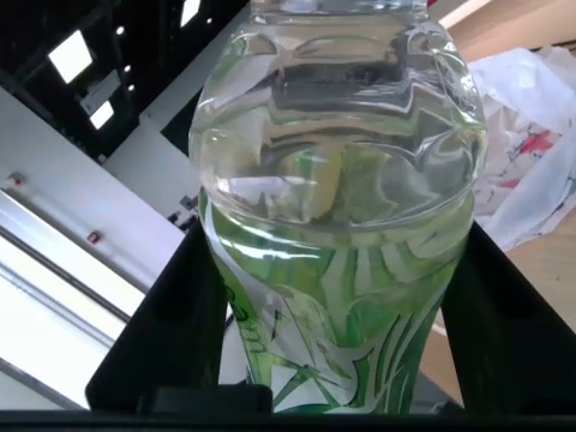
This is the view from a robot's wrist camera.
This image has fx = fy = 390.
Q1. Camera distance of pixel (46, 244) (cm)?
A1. ~299.6 centimeters

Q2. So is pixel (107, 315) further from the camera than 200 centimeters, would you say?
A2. Yes

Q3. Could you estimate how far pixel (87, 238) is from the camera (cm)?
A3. ~310.0 centimeters

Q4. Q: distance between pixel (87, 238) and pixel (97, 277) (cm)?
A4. ~34.8 centimeters

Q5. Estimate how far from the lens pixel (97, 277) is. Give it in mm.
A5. ~3214 millimeters

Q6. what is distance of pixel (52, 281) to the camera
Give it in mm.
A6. ~3108 millimeters

